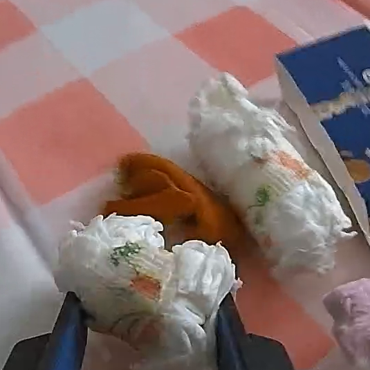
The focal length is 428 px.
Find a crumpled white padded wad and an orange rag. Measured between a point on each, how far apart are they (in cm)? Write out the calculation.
Crumpled white padded wad: at (145, 274), depth ≈ 10.9 cm
Orange rag: at (171, 192), depth ≈ 14.7 cm
Difference across the image ≈ 2.3 cm
Depth difference = 14.7 - 10.9 = 3.8 cm
Total distance = √(difference across the image² + depth difference²) = √(2.3² + 3.8²) = 4.4 cm
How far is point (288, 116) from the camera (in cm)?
19.2
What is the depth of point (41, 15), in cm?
23.8
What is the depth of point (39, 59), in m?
0.216
